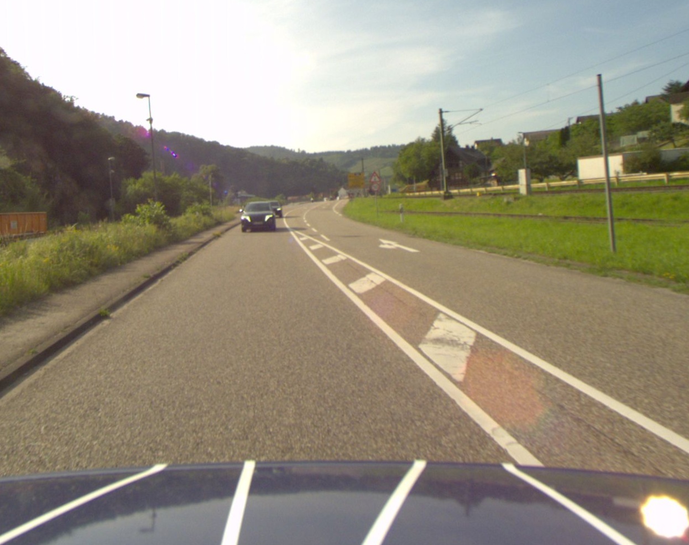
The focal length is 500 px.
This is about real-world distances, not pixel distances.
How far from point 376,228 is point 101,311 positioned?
2221 cm

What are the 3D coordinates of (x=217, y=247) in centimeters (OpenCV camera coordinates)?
(-503, -95, 1883)

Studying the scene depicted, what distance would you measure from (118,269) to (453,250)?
33.1 ft

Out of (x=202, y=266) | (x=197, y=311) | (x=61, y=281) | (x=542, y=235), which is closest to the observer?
(x=197, y=311)

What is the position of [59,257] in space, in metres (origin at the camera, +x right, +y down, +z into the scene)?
(-6.38, -0.28, 10.30)

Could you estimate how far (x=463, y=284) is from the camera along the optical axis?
34.3 feet

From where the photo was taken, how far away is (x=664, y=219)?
20.2 metres

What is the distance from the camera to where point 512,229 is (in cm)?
1938

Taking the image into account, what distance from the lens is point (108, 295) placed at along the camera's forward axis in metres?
8.57

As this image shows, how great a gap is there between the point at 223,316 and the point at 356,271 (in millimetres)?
5298

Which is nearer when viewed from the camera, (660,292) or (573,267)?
(660,292)

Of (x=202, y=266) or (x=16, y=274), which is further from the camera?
(x=202, y=266)

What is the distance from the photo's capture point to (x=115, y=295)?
8.60 metres

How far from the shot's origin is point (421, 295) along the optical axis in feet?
30.9

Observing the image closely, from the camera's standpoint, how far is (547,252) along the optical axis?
13303 mm

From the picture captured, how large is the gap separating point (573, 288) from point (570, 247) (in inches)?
144

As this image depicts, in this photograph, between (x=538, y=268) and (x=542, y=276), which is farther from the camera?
(x=538, y=268)

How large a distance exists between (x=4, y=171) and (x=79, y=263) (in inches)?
1215

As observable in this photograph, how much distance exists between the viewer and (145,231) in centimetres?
1706

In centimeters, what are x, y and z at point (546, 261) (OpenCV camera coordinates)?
(429, -31, 1233)

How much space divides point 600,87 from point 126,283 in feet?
33.8

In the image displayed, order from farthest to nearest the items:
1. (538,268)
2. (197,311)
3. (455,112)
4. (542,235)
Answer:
(455,112) > (542,235) > (538,268) > (197,311)

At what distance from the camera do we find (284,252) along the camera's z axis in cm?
1692
